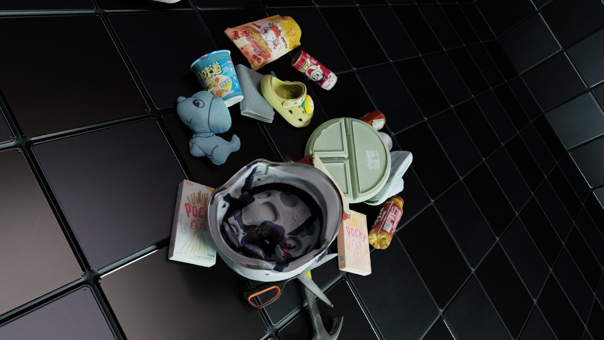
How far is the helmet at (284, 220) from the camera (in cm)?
83.6
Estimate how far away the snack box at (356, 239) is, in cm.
107.2
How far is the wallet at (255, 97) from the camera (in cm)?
106.2
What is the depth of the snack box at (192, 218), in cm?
83.1
